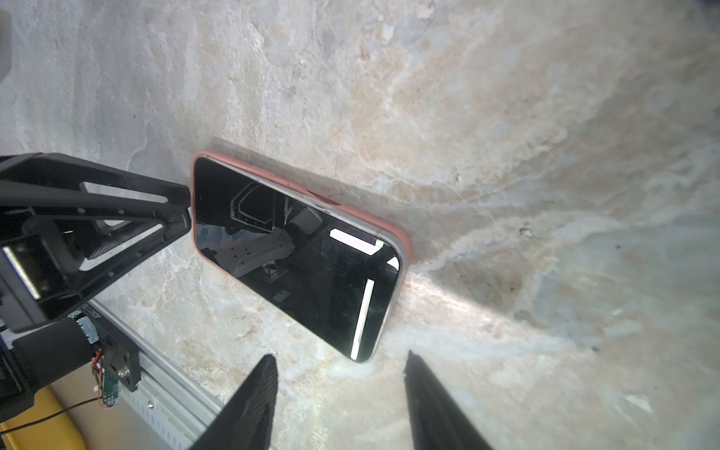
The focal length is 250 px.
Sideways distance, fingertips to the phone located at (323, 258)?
0.3 in to the left.
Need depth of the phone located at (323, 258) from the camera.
Roughly 5.2 in.
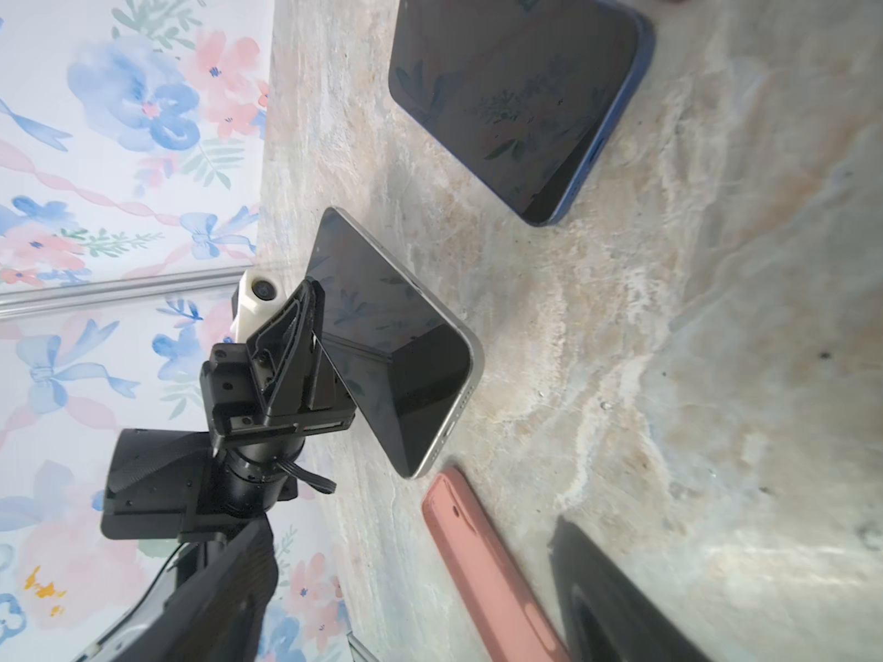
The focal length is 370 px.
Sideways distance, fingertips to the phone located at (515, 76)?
1.8 in to the right.
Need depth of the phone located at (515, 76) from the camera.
Roughly 6.1 in.
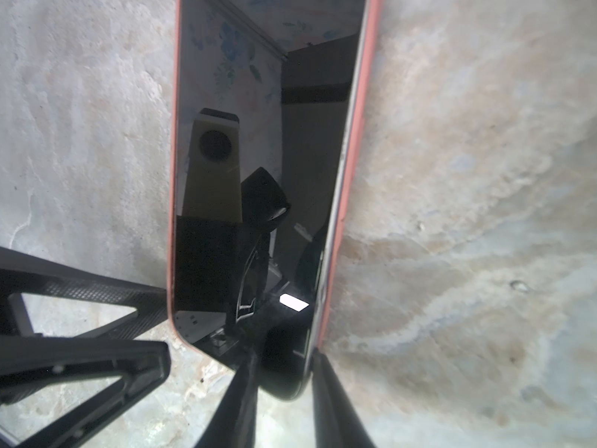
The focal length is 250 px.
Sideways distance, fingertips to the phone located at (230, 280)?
0.9 in to the left.
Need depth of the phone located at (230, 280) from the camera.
Roughly 4.4 in.
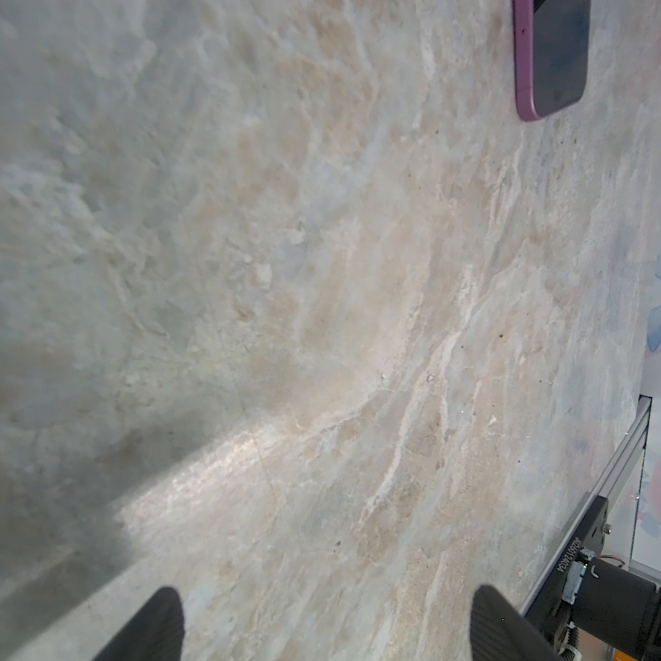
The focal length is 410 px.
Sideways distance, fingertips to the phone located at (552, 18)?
4.3 in to the right.
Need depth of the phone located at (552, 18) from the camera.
Roughly 7.5 in.
